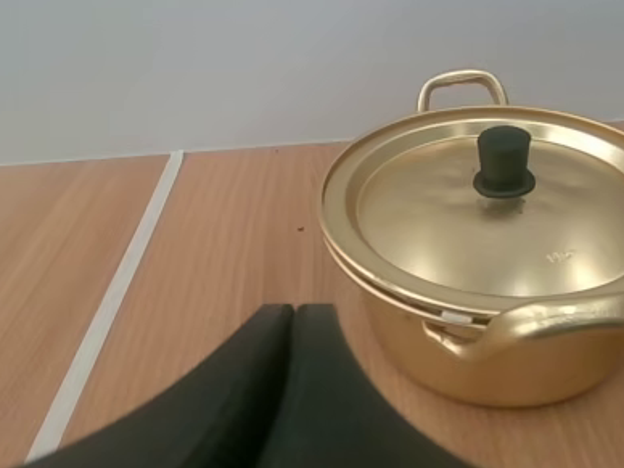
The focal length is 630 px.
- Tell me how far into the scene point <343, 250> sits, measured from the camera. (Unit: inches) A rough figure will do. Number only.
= 10
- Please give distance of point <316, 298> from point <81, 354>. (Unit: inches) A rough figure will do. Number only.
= 5
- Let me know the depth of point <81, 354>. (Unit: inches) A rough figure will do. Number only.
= 13
